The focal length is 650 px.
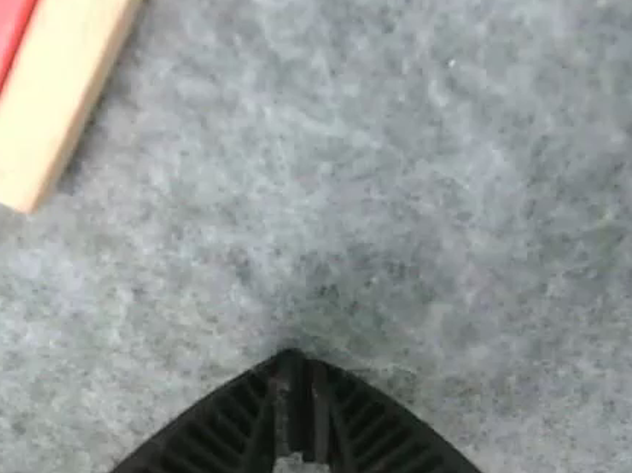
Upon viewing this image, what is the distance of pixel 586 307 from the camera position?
4.19 inches

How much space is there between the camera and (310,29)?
9.5 cm

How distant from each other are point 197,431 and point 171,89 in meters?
0.051

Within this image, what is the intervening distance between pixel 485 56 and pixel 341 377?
5.6cm

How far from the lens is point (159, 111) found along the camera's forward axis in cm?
10.0

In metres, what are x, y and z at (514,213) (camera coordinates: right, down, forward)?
(0.031, -0.004, 0.102)

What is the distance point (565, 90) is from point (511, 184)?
0.050 feet

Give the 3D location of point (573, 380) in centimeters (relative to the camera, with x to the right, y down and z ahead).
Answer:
(4.5, 2.5, 11.1)

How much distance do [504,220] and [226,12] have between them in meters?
0.052

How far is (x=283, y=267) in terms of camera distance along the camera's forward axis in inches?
4.21

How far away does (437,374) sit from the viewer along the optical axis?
11.2 centimetres

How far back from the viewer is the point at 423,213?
10.2 centimetres

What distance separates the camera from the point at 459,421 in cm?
11.5

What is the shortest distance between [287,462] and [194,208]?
0.161ft

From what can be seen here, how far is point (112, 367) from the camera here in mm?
115

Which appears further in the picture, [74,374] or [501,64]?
[74,374]

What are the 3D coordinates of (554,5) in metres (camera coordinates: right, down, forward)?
(0.033, -0.032, 0.092)

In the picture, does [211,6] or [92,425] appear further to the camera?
[92,425]

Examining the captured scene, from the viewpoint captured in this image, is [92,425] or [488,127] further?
[92,425]

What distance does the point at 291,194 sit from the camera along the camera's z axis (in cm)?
10.3

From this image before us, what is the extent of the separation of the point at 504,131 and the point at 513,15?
16 millimetres
